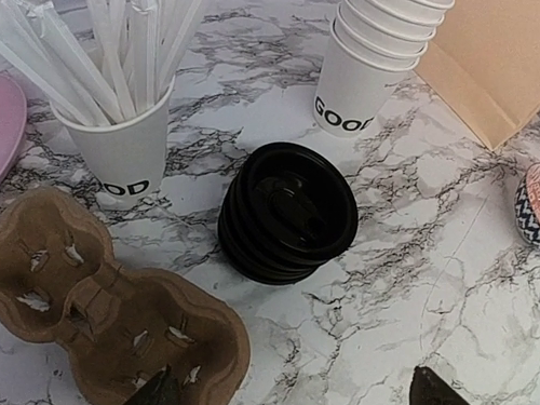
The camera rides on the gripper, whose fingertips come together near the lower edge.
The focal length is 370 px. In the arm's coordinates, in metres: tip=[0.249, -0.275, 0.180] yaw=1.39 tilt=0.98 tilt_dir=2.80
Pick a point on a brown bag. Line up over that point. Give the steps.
Brown bag: at (535, 10)
Where the gripper would land: (239, 392)
Error right in the image ≈ 0.270 m
Error up in the image ≈ 0.328 m
Image right, in the arm's axes = (cos(yaw), sin(yaw)) = (cos(1.39), sin(1.39)) = (0.180, 0.984)
Image up, in the arm's axes = (-sin(yaw), cos(yaw)) = (-0.984, 0.180)
Move = error right × image right + error up × image up = 0.270 × (0.180, 0.984) + 0.328 × (-0.984, 0.180) = (-0.274, 0.325) m
Target = tip + move = (0.249, -0.275) + (-0.274, 0.325) = (-0.025, 0.050) m
Length of the move = √((-0.274)² + 0.325²) = 0.425 m
Already lined up (within 0.02 m)? 0.425 ≥ 0.02, so no
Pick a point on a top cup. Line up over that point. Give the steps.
Top cup: at (421, 4)
Where the gripper would land: (239, 392)
Error right in the image ≈ 0.099 m
Error up in the image ≈ 0.240 m
Image right, in the arm's axes = (cos(yaw), sin(yaw)) = (cos(1.39), sin(1.39)) = (0.180, 0.984)
Image up, in the arm's axes = (-sin(yaw), cos(yaw)) = (-0.984, 0.180)
Move = error right × image right + error up × image up = 0.099 × (0.180, 0.984) + 0.240 × (-0.984, 0.180) = (-0.218, 0.141) m
Target = tip + move = (0.249, -0.275) + (-0.218, 0.141) = (0.031, -0.134) m
Length of the move = √((-0.218)² + 0.141²) = 0.260 m
Already lined up (within 0.02 m)? 0.260 ≥ 0.02, so no
